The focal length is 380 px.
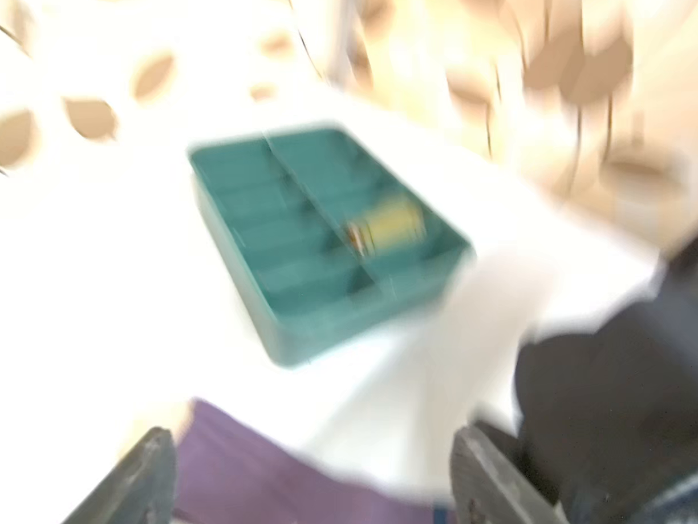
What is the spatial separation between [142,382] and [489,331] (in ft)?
1.167

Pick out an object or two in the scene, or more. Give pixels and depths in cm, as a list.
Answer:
- olive sock (391, 225): 43.0 cm
- purple fabric (272, 488): 29.9 cm

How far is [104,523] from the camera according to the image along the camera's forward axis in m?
0.065

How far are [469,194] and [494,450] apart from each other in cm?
57.4

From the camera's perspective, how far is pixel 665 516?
0.450ft

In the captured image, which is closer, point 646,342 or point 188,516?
point 646,342

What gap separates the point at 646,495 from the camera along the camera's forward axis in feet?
0.445

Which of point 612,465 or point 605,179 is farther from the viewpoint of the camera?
point 605,179

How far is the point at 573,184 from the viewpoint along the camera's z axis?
0.686m

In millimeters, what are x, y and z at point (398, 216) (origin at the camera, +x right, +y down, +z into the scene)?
(54, -51, 443)

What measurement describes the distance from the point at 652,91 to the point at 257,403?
65.6 cm

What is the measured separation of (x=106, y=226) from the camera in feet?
1.505

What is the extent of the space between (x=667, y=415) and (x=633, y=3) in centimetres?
62.4

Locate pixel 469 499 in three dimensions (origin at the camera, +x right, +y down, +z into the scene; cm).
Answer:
(2.6, 4.9, 9.1)

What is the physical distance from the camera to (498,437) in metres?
0.245

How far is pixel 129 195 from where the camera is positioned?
0.506 m

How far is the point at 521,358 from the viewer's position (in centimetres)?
17.3

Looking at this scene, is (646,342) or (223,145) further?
(223,145)
